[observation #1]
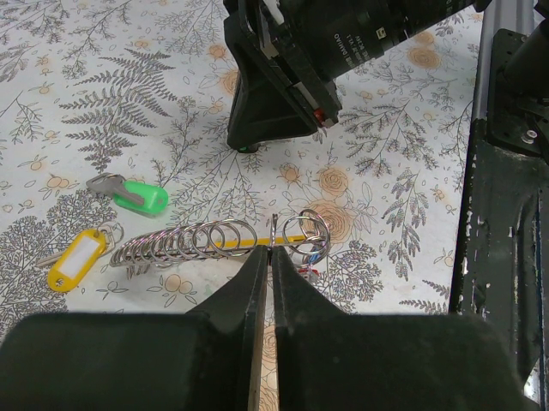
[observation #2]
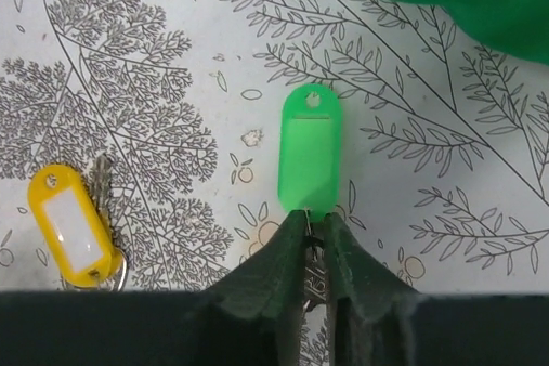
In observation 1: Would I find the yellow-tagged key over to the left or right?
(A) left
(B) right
A

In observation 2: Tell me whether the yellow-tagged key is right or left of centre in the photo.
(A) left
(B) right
A

